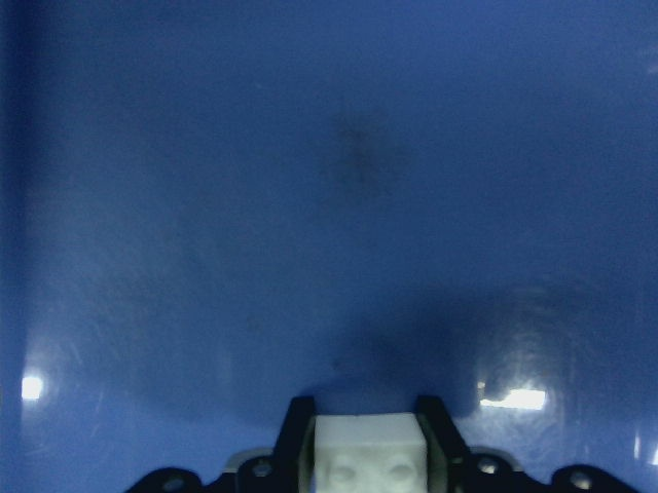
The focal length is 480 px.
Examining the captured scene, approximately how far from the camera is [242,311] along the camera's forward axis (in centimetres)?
15.8

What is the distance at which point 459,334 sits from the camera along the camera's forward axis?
15.9cm

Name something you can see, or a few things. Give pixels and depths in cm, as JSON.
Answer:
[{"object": "white block", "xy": [368, 455], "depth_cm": 13.9}, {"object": "tray floor", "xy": [349, 206], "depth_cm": 15.5}]

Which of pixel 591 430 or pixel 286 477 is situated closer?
pixel 286 477

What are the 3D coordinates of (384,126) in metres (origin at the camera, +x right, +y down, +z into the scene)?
(0.016, -0.038, 0.153)

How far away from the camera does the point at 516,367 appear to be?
160 millimetres

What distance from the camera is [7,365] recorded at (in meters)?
0.153

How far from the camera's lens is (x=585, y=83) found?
0.152 metres

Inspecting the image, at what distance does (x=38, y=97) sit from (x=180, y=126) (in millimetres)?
46

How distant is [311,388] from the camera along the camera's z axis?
16.0cm

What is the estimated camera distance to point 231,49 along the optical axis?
0.496 feet

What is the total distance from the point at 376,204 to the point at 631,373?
104mm

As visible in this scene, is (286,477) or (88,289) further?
(88,289)

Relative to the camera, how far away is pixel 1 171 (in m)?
0.146

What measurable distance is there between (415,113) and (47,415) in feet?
0.520

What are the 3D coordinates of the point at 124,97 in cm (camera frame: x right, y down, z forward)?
(-6.7, -4.8, 15.2)

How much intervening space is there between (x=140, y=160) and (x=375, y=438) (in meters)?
0.114
